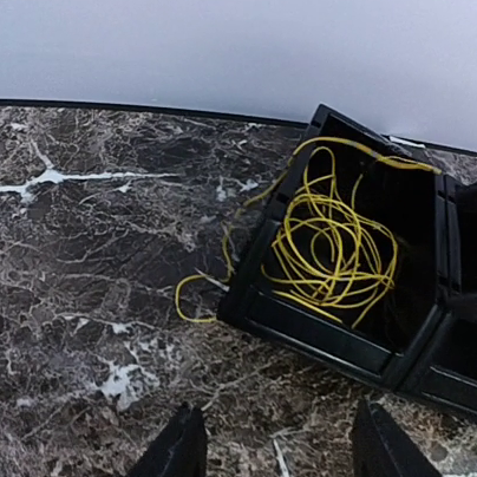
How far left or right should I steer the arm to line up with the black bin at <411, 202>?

Best guess: 11.6 cm to the right.

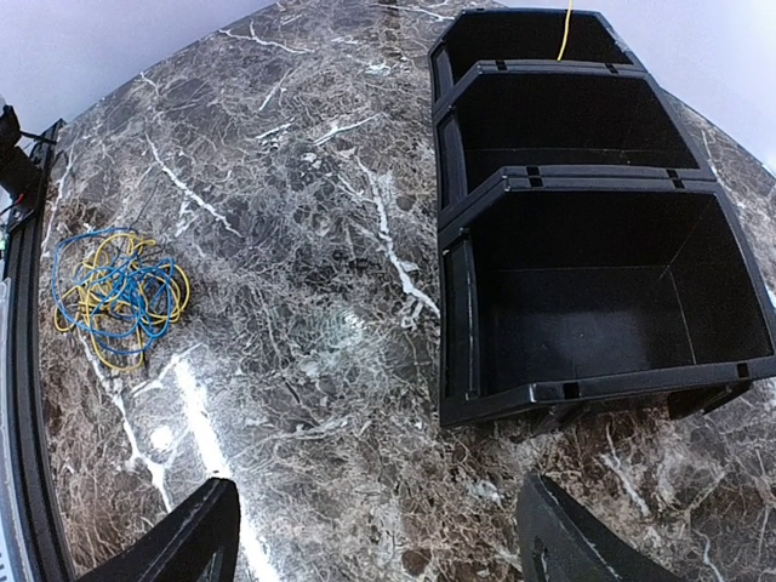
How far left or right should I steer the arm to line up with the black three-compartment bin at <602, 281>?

Best guess: 15.0 cm to the right.

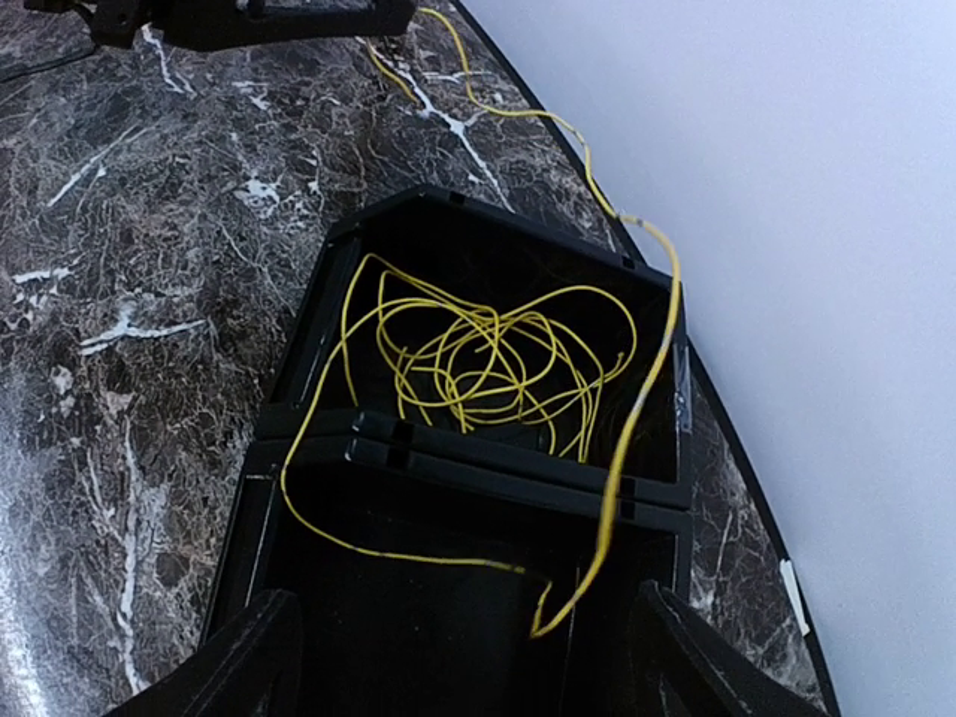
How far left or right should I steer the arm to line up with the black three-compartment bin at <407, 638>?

Best guess: 2.6 cm to the left.

